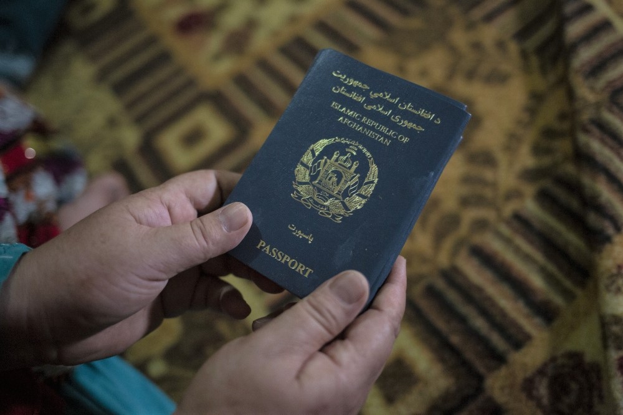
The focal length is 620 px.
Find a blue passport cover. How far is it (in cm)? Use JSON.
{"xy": [345, 174], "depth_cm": 34.0}
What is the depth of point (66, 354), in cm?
35.8
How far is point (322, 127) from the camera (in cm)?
35.2
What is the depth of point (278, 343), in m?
0.305
